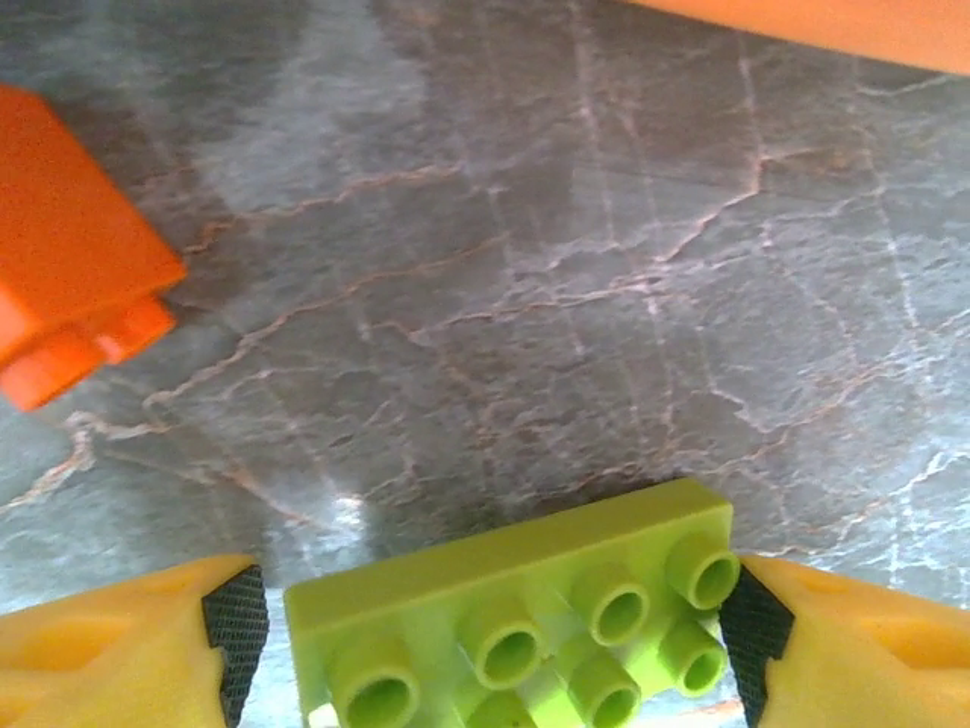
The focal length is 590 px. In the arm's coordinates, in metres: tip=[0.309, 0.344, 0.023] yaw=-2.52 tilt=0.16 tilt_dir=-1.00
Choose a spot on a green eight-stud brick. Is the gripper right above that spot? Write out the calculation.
Green eight-stud brick: pixel (556, 621)
Where the gripper would land: (493, 582)
Error right in the image: about 0.008 m
Error up in the image: about 0.001 m
Image right, in the arm's axes = (cos(yaw), sin(yaw)) = (cos(-2.52), sin(-2.52)) = (-0.813, -0.582)
Image up, in the arm's axes = (-sin(yaw), cos(yaw)) = (0.582, -0.813)
Move = error right * image right + error up * image up = 0.008 * (-0.813, -0.582) + 0.001 * (0.582, -0.813) = (-0.006, -0.005) m
Goal = tip + move = (0.309, 0.344) + (-0.006, -0.005) = (0.303, 0.339) m
Distance to move = sqrt((-0.006)^2 + (-0.005)^2) = 0.008 m
Lined up (within 0.02 m)? 0.008 < 0.02, so yes
